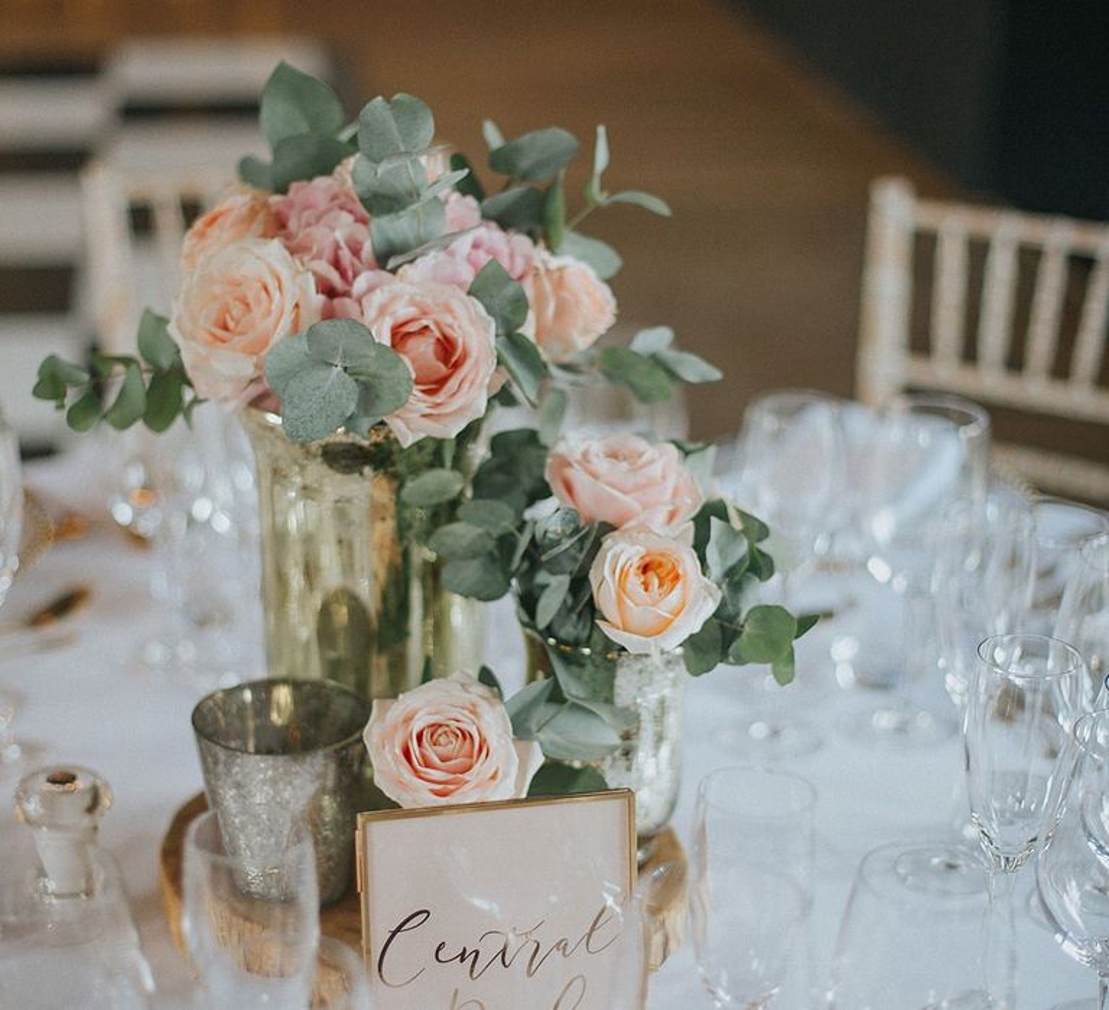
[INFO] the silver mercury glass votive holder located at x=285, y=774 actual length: 0.12 meters.
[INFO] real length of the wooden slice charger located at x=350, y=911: 0.29 meters.
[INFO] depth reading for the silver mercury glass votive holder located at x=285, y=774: 1.25 meters.
